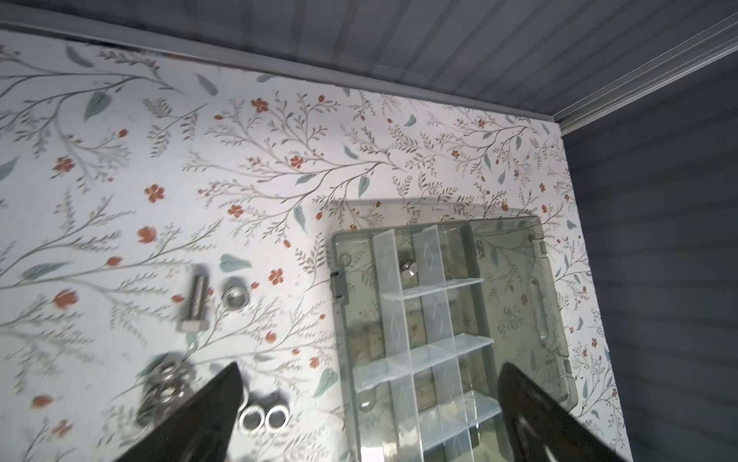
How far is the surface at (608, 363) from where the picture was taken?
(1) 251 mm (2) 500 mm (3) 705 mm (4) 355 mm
(2) 500 mm
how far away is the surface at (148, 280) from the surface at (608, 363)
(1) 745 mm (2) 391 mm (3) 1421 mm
(1) 745 mm
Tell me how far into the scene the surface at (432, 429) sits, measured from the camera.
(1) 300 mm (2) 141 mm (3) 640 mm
(1) 300 mm
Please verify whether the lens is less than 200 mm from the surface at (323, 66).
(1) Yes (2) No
(2) No
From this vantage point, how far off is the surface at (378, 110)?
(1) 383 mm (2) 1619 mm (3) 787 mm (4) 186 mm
(1) 383 mm
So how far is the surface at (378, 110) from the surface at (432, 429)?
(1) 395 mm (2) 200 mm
(1) 395 mm
